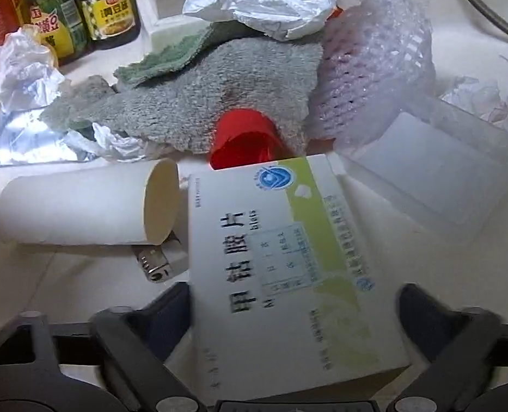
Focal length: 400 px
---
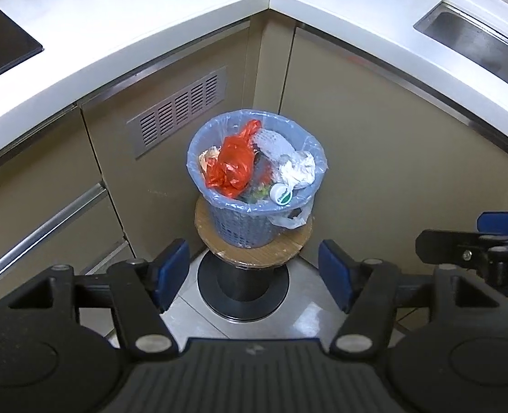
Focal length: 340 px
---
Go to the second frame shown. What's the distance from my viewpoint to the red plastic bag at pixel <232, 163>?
22.0 in

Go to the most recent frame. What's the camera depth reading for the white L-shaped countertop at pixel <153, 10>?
17.3 in

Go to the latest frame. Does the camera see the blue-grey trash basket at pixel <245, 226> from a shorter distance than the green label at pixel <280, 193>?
no

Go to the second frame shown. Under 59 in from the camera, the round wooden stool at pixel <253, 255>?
yes

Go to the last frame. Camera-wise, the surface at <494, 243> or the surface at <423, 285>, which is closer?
the surface at <423, 285>

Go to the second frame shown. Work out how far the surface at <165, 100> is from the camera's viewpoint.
20.8 in

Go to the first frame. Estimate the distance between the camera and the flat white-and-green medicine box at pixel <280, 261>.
5.7 in

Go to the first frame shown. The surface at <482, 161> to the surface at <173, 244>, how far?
6.6 in

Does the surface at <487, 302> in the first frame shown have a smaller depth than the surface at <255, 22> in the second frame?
yes

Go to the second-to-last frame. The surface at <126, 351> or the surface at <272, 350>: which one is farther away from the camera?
the surface at <272, 350>

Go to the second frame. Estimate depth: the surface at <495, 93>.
15.4 in

